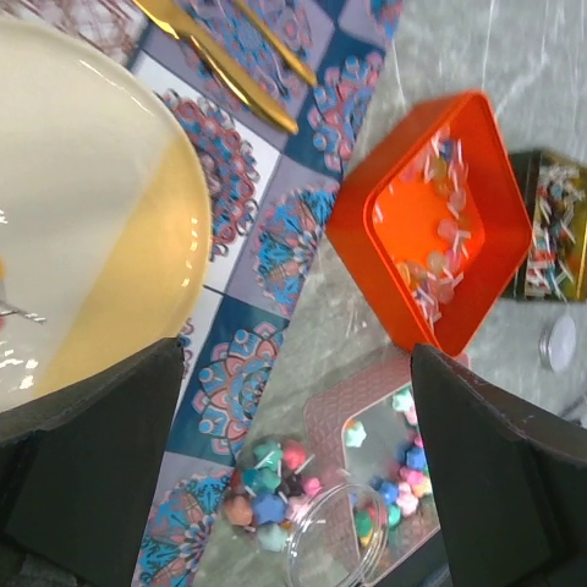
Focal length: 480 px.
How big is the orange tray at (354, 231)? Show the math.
Actual span ≈ 19.6 cm
Opposite edges: (387, 135), (492, 305)
Span in the image = √((492 − 387)² + (305 − 135)²) = 200 px
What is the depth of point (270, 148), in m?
0.355
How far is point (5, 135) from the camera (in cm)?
24.6
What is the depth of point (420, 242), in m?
0.470
